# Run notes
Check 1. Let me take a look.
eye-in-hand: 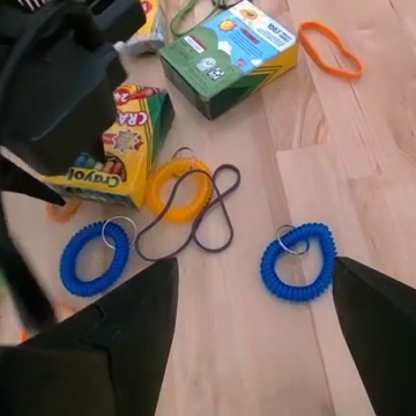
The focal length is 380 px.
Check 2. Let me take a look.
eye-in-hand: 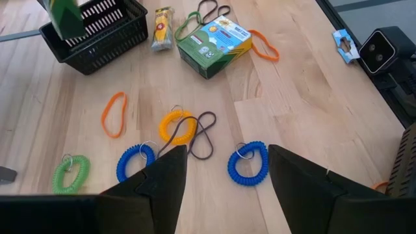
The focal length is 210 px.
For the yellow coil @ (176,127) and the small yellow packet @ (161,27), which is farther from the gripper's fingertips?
the small yellow packet
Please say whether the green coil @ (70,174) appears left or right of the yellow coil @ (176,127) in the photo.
left
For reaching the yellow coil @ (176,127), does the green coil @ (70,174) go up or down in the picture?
up
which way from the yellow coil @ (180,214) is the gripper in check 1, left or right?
right
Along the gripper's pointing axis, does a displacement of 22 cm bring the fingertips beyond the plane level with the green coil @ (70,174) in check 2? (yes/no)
yes
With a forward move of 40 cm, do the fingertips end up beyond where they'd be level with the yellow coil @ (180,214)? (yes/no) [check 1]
yes
